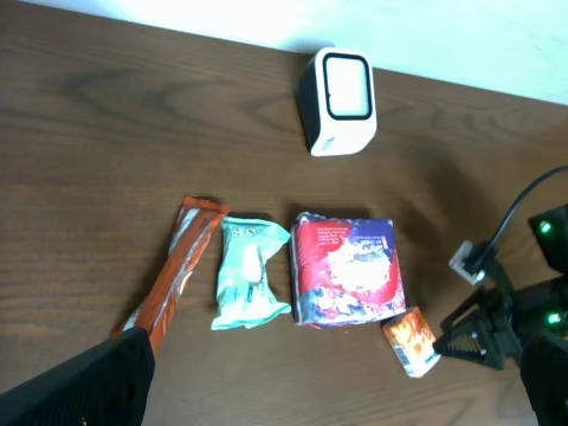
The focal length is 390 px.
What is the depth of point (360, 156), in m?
0.57
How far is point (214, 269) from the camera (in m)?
0.43
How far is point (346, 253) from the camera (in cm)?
43.9
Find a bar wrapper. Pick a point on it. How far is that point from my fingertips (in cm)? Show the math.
Where the fingertips would meet: at (332, 349), depth ≈ 9.5 cm
Bar wrapper: at (408, 333), depth ≈ 48.4 cm
Forward = object depth - fingertip depth = 48.4 - 9.5 = 38.9 cm
Right of the fingertips ≈ 9.2 cm
Down from the fingertips ≈ 11.7 cm
Distance = sqrt(forward^2 + right^2 + down^2) = sqrt(38.9^2 + 9.2^2 + 11.7^2) = 41.7 cm
